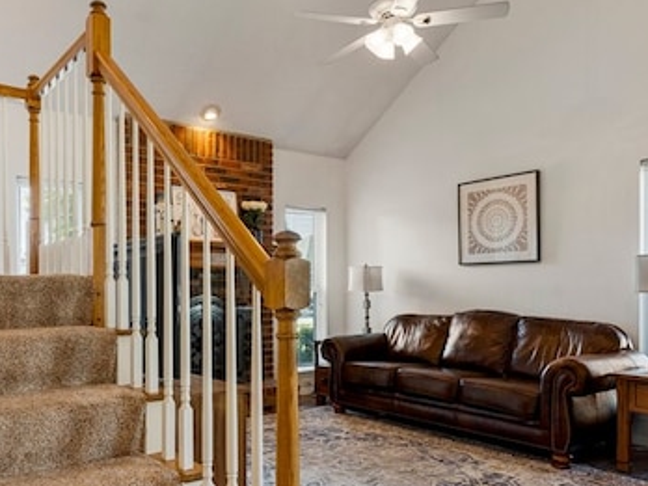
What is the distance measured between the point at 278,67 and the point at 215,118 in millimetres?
752

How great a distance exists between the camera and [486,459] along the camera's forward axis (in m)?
3.84

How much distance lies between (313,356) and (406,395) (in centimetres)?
202

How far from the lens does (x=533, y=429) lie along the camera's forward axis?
3892 millimetres

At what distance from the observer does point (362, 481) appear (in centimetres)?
330

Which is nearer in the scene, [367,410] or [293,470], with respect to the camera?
[293,470]

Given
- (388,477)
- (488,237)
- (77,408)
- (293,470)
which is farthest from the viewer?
(488,237)

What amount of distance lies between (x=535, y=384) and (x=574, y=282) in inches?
45.7

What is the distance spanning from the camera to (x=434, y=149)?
605 centimetres

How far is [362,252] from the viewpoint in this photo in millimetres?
6664

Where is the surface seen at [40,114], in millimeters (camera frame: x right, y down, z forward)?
(-1503, -676, 2959)

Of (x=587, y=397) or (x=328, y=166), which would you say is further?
(x=328, y=166)

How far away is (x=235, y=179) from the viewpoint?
19.4ft

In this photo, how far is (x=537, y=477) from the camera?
3.47 meters

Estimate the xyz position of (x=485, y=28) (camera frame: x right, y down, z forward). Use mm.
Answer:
(1410, -1903, 5680)

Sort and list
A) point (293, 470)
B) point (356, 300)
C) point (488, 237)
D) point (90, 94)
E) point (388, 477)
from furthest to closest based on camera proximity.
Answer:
point (356, 300)
point (488, 237)
point (388, 477)
point (90, 94)
point (293, 470)

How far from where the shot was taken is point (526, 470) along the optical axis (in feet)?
11.9

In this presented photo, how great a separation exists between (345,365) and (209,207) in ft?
12.7

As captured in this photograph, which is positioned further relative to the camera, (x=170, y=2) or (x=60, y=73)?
(x=170, y=2)

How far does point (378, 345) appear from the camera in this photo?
5.53 meters

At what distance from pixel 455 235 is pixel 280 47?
94.0 inches

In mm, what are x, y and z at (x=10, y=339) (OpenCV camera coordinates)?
(-1022, 313, 1744)

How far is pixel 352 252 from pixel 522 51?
2.60m
